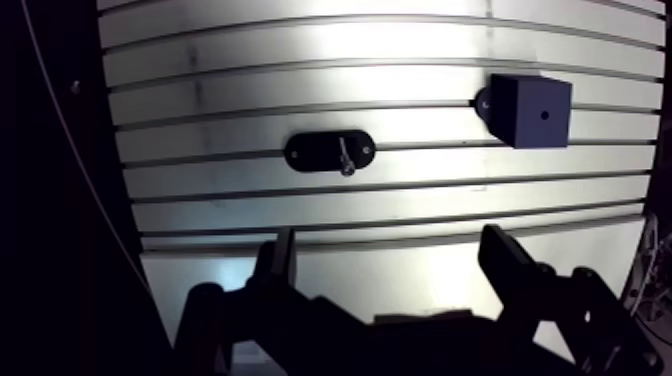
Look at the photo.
What's the range from the camera to the surface at (586, 60) (millimeters)?
Answer:
397
Where in the image do you see the slotted table, and how far from the camera (in millimeters)?
Answer:
(251, 210), 475 millimeters
From where this photo was taken, how far away is the surface at (201, 64) (millimeters)?
Answer:
407
black oval holder visible?
Answer:
yes
